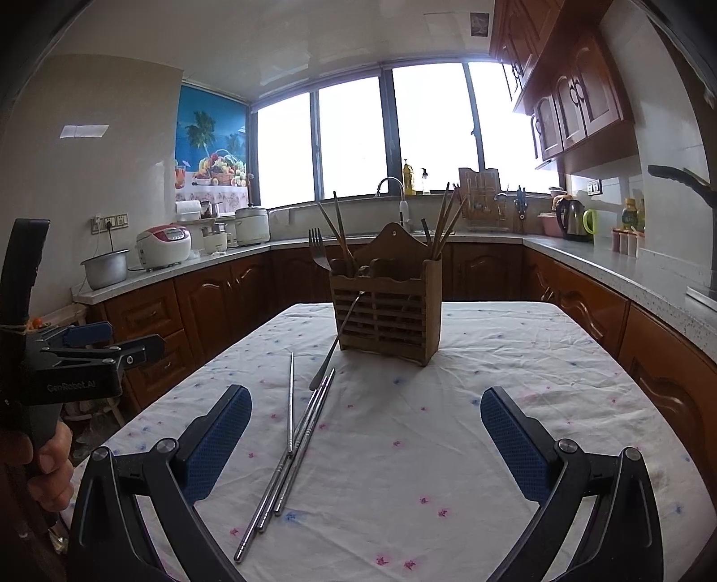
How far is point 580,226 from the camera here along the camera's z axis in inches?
38.09

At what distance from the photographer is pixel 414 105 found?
4.935 ft

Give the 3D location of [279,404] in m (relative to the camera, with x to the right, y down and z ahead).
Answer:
(-0.089, 0.103, 0.270)

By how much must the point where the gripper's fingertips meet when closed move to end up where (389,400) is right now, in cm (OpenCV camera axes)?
(2.5, 5.8, 13.8)

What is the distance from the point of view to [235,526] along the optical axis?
12.6 centimetres

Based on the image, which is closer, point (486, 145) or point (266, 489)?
point (266, 489)

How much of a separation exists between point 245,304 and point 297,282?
0.31 metres

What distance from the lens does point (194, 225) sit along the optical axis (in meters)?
1.40

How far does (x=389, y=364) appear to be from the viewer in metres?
0.34

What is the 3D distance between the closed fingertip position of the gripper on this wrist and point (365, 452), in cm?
10.8

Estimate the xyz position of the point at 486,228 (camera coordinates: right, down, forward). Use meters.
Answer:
(0.684, -0.441, 1.392)

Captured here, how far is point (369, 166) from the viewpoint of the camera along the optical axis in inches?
68.18

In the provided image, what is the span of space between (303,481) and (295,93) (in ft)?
8.01

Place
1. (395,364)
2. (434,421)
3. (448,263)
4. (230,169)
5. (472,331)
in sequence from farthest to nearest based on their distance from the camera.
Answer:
(230,169) > (448,263) > (472,331) > (395,364) > (434,421)

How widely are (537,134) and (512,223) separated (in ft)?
1.89

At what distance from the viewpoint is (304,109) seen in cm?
172.5

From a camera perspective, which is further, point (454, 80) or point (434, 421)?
point (454, 80)

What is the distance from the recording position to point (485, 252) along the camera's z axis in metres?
1.11

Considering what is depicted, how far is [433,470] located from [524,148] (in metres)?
1.96

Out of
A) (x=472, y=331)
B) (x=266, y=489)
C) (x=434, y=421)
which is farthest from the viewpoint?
(x=472, y=331)

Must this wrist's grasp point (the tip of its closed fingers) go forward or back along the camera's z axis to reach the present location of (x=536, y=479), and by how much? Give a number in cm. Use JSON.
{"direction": "back", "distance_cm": 7.2}

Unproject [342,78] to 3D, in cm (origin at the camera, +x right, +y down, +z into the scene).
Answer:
(-16.2, -173.5, 155.9)

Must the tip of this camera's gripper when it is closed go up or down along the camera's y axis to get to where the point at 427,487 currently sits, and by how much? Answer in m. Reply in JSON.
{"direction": "down", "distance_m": 0.090}

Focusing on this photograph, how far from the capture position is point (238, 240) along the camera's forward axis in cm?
166.9

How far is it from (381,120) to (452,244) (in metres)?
1.15

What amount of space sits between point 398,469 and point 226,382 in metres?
0.24

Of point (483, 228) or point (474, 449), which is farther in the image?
point (483, 228)
